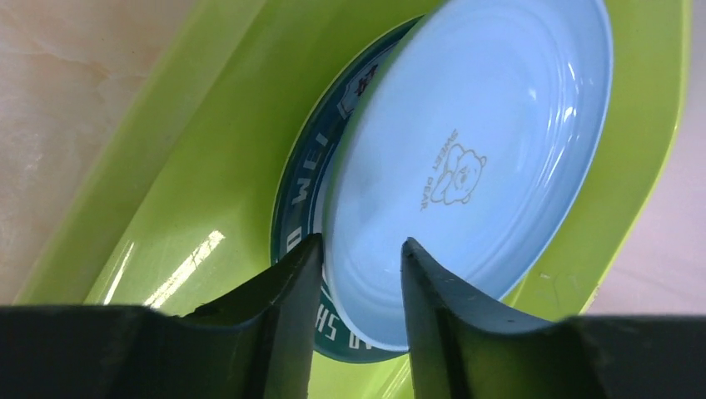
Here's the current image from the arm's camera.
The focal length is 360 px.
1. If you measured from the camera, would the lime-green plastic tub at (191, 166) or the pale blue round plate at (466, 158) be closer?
Going with the lime-green plastic tub.
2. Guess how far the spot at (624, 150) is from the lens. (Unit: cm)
Looks like 24cm.
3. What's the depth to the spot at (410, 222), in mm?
183mm or so.
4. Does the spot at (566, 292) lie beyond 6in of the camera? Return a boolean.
true
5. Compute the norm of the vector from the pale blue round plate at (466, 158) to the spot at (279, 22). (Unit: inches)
They're about 4in apart.
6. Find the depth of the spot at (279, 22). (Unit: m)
The depth is 0.14m.
